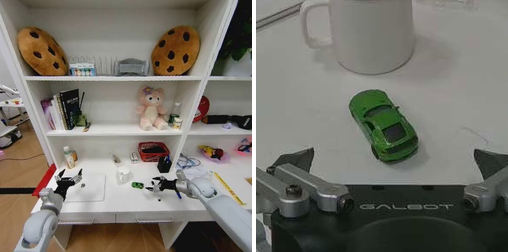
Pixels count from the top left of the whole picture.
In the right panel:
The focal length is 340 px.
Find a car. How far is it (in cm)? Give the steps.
Location: (382, 126)
Opposite edges: (365, 135), (402, 114)
Span in pixels = √((402 - 365)² + (135 - 114)²) = 43 px
Actual span ≈ 3.7 cm
Depth = focal length × actual span / span in pixels = 340 × 3.7 / 43 = 29.3 cm
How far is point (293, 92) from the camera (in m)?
0.357
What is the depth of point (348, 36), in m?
0.345
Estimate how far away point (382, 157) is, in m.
0.278
